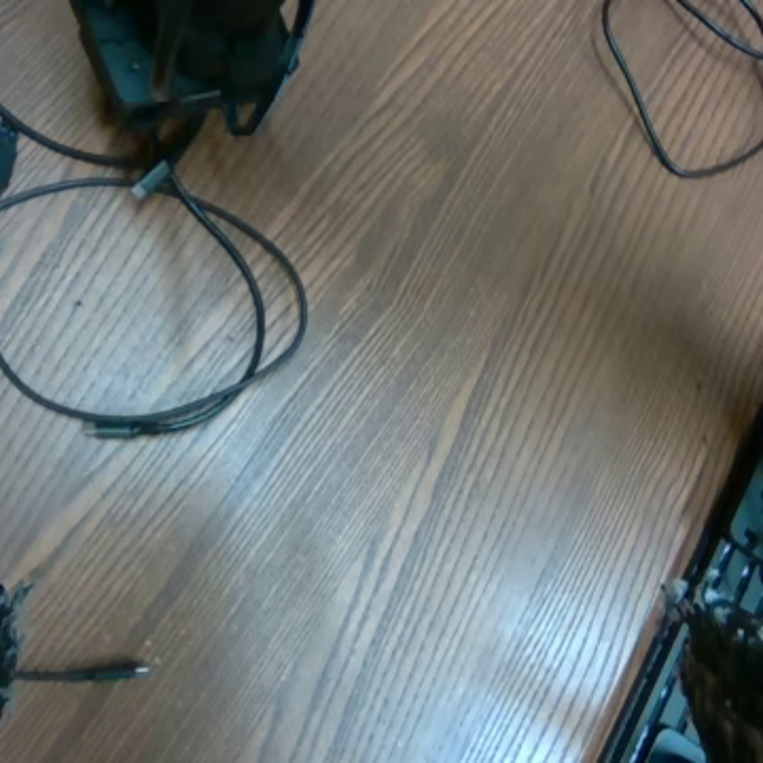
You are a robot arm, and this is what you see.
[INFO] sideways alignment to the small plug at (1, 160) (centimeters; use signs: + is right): -21.1
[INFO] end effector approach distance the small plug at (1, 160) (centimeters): 35.0
